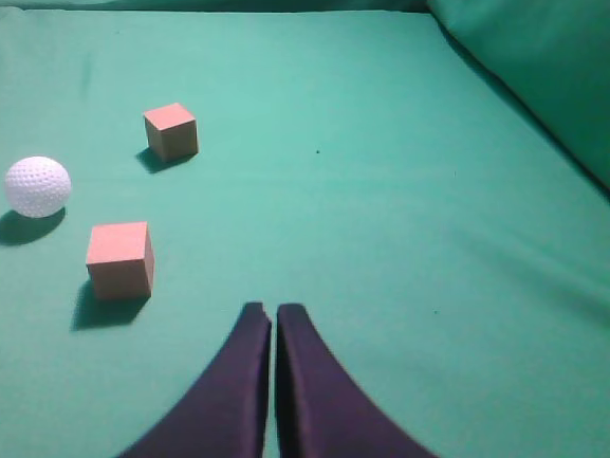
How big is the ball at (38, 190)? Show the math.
Real size ≈ 4.0 cm
Endpoints: (38, 156), (38, 217)
Size in pixels = 217 − 156 = 61 px
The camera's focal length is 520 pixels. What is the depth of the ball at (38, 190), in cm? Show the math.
Distance = focal length × real size / size in pixels = 520 × 4.0 / 61 = 34.1 cm
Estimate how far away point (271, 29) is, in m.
0.635
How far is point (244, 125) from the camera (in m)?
0.452
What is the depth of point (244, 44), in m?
0.596
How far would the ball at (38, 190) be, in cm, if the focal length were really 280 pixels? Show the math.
Distance = focal length × real size / size in pixels = 280 × 4.0 / 61 = 18.4 cm
